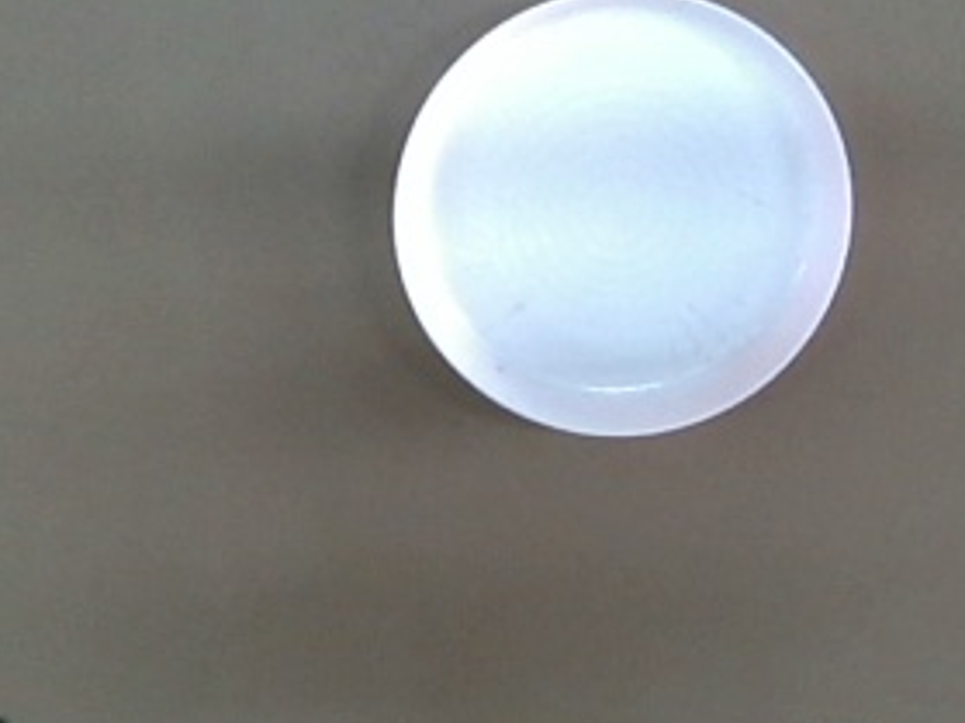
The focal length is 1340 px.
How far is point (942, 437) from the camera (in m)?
0.586
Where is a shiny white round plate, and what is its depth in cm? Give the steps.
Position in the image: (624, 181)
Edge pixels: (396, 211), (849, 211)
Size in the image = 849 - 396 = 453 px
Real size ≈ 18.4 cm
Distance = focal length · real size / size in the image = 1340 · 18.4 / 453 = 54.4 cm
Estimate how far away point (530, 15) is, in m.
0.522
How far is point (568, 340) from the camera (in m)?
0.569
